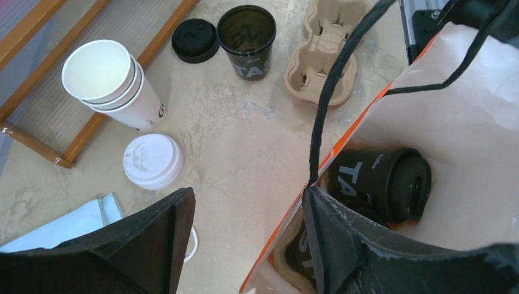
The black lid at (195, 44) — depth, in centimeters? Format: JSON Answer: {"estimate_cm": 47.0}
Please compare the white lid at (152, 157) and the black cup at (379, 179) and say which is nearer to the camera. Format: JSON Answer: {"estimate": "black cup"}
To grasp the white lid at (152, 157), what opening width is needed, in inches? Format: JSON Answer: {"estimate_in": 3.4}
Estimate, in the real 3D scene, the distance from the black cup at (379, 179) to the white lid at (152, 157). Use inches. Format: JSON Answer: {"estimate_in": 12.7}
